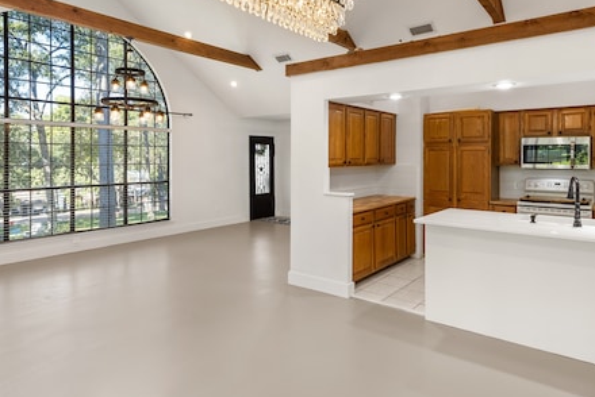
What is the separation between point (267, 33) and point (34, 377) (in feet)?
17.4

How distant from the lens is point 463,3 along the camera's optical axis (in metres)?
4.62

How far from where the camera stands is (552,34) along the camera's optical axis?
9.88 feet

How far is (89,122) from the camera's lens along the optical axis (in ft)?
22.7

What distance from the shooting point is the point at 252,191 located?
9.97 metres

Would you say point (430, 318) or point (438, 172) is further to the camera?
point (438, 172)

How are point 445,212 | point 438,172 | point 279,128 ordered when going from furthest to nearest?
point 279,128 > point 438,172 > point 445,212

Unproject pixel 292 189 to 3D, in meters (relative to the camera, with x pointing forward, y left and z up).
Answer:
(4.80, 0.05, 0.11)

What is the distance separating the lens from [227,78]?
319 inches

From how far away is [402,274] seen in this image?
205 inches

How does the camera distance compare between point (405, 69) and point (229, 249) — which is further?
point (229, 249)

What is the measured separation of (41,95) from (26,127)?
572 mm

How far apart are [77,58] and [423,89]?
19.4 feet

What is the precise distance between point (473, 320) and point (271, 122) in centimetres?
777

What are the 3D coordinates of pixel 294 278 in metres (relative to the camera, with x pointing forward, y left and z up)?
(4.85, 0.04, -0.96)

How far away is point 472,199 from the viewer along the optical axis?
587 cm

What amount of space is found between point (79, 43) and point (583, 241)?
753cm

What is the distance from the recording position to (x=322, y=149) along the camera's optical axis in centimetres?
452

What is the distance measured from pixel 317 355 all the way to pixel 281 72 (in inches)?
209

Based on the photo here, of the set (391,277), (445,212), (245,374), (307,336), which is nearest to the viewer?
(245,374)

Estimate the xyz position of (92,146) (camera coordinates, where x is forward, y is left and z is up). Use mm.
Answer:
(7033, 3587, 922)

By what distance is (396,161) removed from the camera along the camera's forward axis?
626cm

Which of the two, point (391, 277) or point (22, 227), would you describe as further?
point (22, 227)
